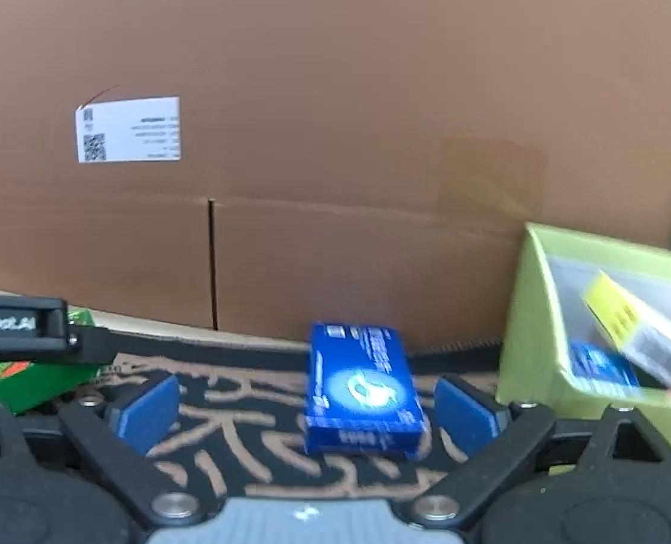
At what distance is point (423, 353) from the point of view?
26.0 centimetres

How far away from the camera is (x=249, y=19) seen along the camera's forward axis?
0.21m

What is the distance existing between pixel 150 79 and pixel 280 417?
0.20 meters

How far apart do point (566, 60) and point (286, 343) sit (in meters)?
0.24

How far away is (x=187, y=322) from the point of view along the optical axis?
27.4 centimetres

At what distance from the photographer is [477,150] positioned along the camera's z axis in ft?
0.76

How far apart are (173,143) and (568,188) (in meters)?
0.23

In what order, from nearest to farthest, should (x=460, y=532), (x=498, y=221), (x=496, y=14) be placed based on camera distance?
(x=460, y=532) → (x=496, y=14) → (x=498, y=221)

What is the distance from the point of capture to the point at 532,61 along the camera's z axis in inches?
8.27

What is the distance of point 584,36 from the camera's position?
0.20 metres

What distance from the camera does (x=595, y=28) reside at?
19.9cm

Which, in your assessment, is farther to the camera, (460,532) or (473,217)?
(473,217)

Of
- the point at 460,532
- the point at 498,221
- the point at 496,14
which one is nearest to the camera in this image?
the point at 460,532

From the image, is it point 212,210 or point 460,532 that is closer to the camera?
point 460,532

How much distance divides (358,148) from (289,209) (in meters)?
0.05

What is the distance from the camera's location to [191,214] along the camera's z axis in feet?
0.81

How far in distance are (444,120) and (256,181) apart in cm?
10.7

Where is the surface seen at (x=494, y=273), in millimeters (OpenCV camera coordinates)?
(95, 0, 254)

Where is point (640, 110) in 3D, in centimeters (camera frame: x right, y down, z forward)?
(18.7, -10.0, 21.3)

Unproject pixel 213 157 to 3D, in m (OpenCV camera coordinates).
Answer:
(-0.067, -0.064, 0.236)

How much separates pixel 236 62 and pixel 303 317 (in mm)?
153

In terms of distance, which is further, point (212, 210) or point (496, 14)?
point (212, 210)

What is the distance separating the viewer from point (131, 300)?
10.62 inches
